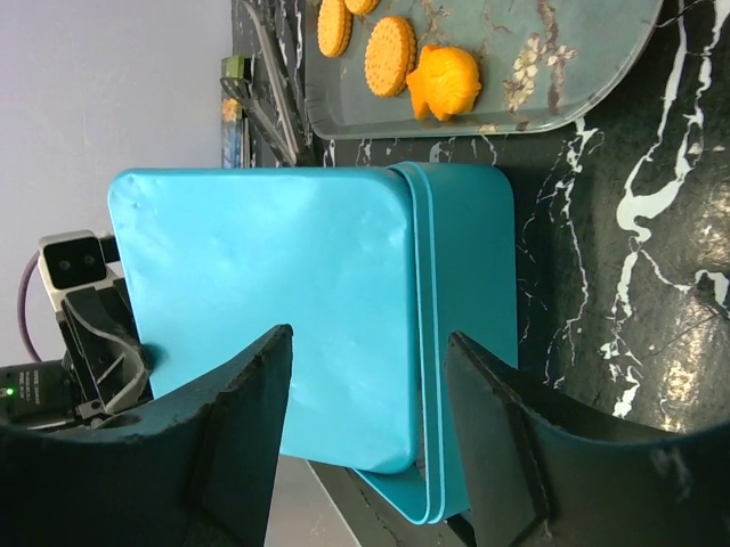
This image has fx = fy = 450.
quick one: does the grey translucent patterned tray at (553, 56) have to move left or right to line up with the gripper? left
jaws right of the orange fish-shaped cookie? no
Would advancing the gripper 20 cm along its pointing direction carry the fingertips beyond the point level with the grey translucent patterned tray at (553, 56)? yes
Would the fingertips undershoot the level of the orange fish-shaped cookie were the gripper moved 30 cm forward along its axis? no
